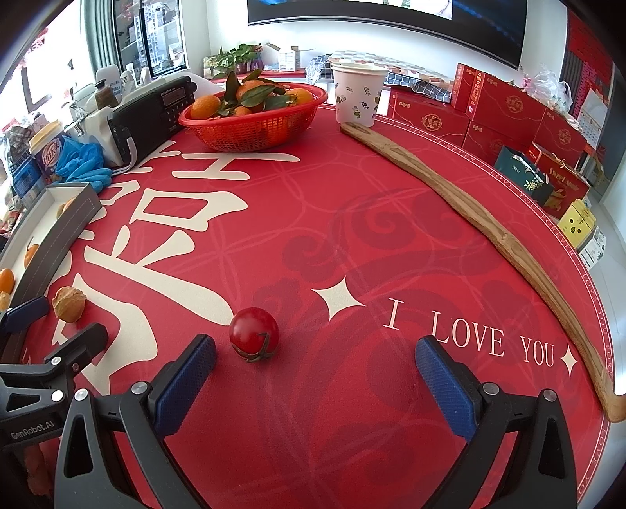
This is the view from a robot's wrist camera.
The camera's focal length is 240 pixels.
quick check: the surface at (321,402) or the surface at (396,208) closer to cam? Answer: The surface at (321,402)
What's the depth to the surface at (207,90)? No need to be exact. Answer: About 31 cm
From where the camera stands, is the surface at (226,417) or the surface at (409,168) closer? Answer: The surface at (226,417)
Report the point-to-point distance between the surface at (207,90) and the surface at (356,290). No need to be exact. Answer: About 43 cm
